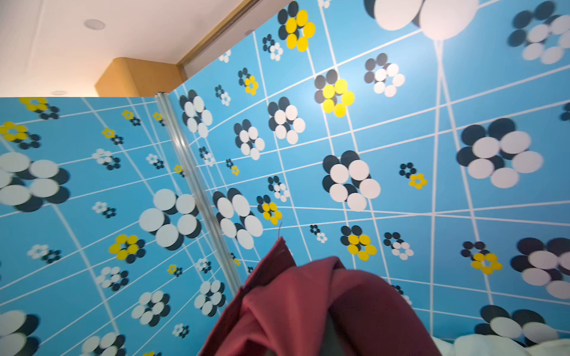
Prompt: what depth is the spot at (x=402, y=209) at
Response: That's 519 mm.

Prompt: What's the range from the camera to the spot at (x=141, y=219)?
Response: The spot at (x=141, y=219) sits about 709 mm away.

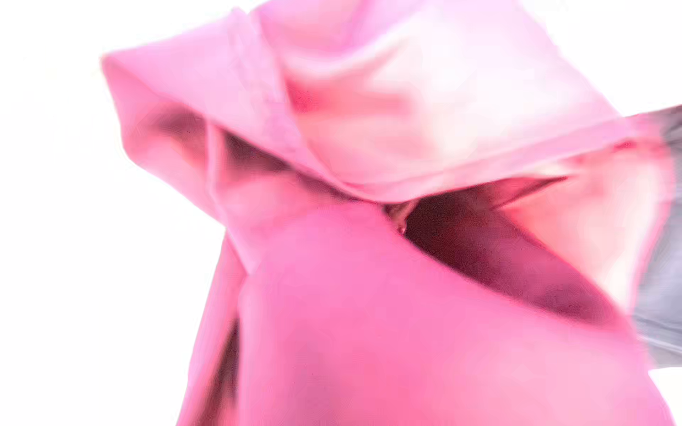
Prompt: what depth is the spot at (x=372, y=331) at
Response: That's 73 mm.

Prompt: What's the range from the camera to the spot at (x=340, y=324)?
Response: The spot at (x=340, y=324) sits about 76 mm away.

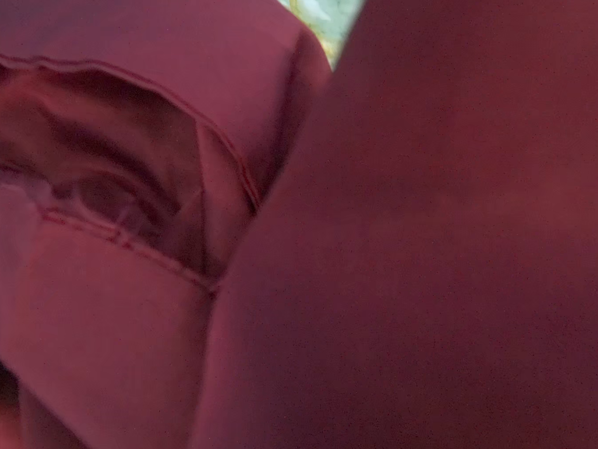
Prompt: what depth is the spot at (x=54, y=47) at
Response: That's 61 mm.

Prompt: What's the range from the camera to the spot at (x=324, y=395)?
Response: The spot at (x=324, y=395) sits about 59 mm away.

